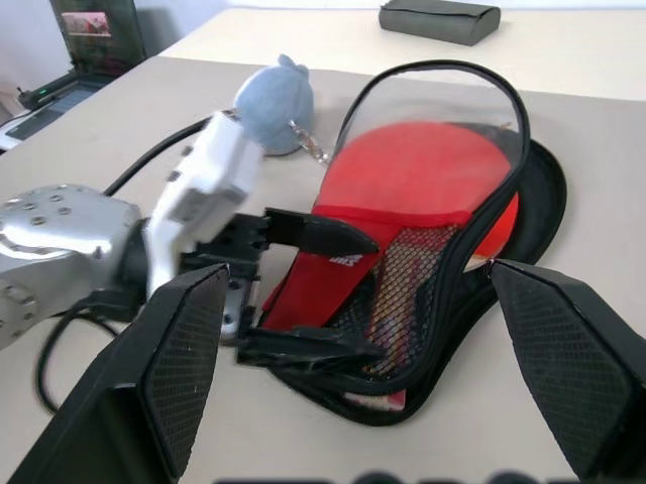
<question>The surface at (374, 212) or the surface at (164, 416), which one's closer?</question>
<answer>Pretty sure it's the surface at (164, 416).</answer>
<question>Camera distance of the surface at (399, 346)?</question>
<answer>I'd say 22.1 centimetres.</answer>
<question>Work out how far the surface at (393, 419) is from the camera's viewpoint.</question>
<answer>About 21.7 centimetres.</answer>
